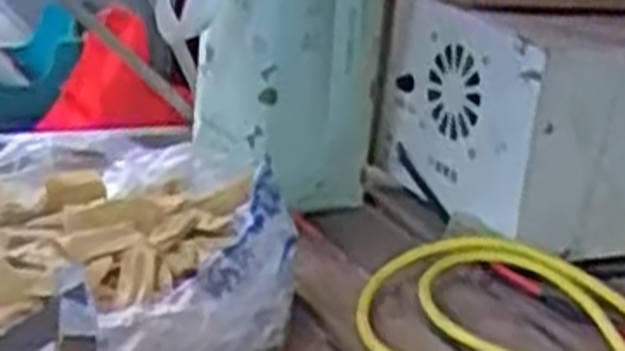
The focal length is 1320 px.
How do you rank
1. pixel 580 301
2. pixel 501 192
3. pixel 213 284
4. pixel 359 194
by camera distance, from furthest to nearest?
1. pixel 359 194
2. pixel 501 192
3. pixel 580 301
4. pixel 213 284

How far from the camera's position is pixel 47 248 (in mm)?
791

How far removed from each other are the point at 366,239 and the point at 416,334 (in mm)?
204

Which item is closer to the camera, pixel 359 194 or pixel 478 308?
pixel 478 308

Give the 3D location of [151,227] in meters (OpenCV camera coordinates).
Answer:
(-0.103, 0.033, 0.850)

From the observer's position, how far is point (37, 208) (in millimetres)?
847

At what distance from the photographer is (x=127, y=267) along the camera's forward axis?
788mm

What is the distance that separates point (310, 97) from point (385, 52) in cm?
9.5

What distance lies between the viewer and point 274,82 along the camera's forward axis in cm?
99.0

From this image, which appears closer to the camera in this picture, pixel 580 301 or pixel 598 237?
pixel 580 301

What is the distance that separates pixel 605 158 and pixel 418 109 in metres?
0.17

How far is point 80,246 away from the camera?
2.621 feet

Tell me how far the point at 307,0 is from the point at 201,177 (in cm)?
16.1

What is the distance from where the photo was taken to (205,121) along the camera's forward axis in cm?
99.0

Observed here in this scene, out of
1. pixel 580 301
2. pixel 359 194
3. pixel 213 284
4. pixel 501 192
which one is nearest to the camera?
pixel 213 284

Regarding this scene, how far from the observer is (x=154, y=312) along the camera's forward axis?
2.429 feet

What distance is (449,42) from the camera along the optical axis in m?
1.01

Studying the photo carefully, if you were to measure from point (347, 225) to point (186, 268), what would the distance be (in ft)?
0.94

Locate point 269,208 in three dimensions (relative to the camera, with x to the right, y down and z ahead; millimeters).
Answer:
(-28, 21, 852)

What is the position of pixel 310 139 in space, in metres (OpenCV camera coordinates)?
(-0.001, -0.028, 1.019)

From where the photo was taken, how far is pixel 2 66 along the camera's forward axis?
8.900 feet

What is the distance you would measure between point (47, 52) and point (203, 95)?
156.0 centimetres

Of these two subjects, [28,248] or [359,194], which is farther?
[359,194]
